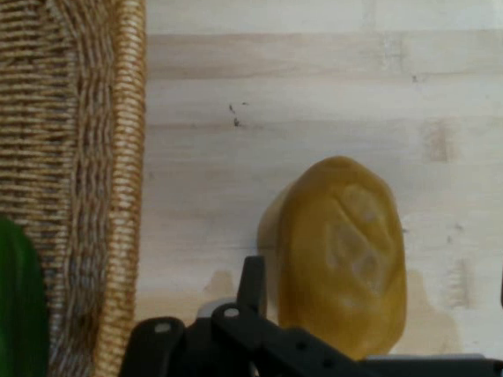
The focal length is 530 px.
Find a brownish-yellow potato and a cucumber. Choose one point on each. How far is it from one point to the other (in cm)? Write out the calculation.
Brownish-yellow potato: pixel (339, 236), depth: about 20.6 cm
Cucumber: pixel (24, 321), depth: about 20.5 cm
Gap in the image plane: about 12.5 cm
Depth gap = 20.6 - 20.5 = 0.1 cm
Distance = sqrt(gap in the image plane^2 + depth gap^2) = sqrt(12.5^2 + 0.1^2) = 12.5 cm
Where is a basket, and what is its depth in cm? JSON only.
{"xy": [73, 20], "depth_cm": 26.7}
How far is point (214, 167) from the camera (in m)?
0.262
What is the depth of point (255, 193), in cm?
26.0
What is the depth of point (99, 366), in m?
0.170
